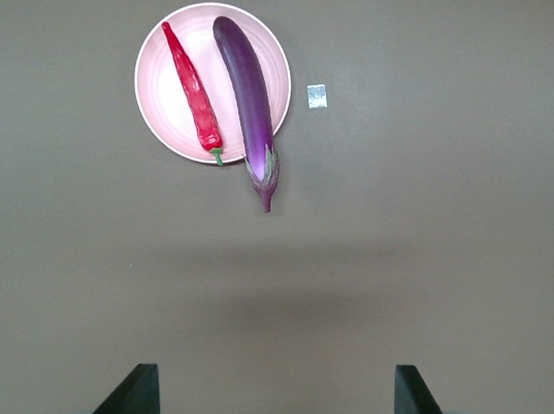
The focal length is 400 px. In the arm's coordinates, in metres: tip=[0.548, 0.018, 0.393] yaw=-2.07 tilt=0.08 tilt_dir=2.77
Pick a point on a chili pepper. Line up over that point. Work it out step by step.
Chili pepper: at (209, 138)
Going straight down, the gripper lands at: (292, 218)
Gap right in the picture ≈ -0.103 m
Gap up in the picture ≈ 0.110 m
Picture right, in the arm's axes = (cos(yaw), sin(yaw)) = (cos(-2.07), sin(-2.07)) = (-0.479, -0.878)
Picture up, in the arm's axes = (-sin(yaw), cos(yaw)) = (0.878, -0.479)
Move = gap right × picture right + gap up × picture up = -0.103 × (-0.479, -0.878) + 0.110 × (0.878, -0.479) = (0.146, 0.038) m
Goal = tip + move = (0.548, 0.018) + (0.146, 0.038) = (0.694, 0.056) m
Distance to move = √(0.146² + 0.038²) = 0.151 m
Lined up before moving (within 0.02 m)? 0.151 ≥ 0.02, so no
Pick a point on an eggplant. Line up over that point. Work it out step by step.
Eggplant: at (239, 56)
Going straight down, the gripper lands at: (292, 218)
Gap right in the picture ≈ -0.057 m
Gap up in the picture ≈ 0.203 m
Picture right, in the arm's axes = (cos(yaw), sin(yaw)) = (cos(-2.07), sin(-2.07)) = (-0.479, -0.878)
Picture up, in the arm's axes = (-sin(yaw), cos(yaw)) = (0.878, -0.479)
Move = gap right × picture right + gap up × picture up = -0.057 × (-0.479, -0.878) + 0.203 × (0.878, -0.479) = (0.206, -0.047) m
Goal = tip + move = (0.548, 0.018) + (0.206, -0.047) = (0.754, -0.029) m
Distance to move = √(0.206² + (-0.047)²) = 0.211 m
Lined up before moving (within 0.02 m)? 0.211 ≥ 0.02, so no
